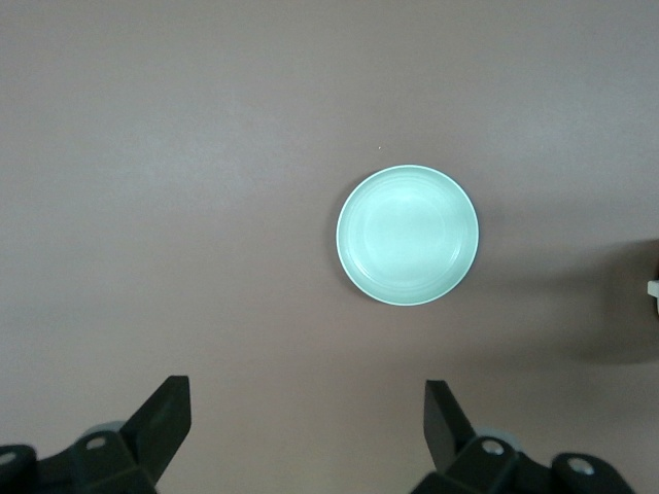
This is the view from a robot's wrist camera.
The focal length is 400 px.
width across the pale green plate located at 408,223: 18.4 cm.
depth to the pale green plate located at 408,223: 53.6 cm.
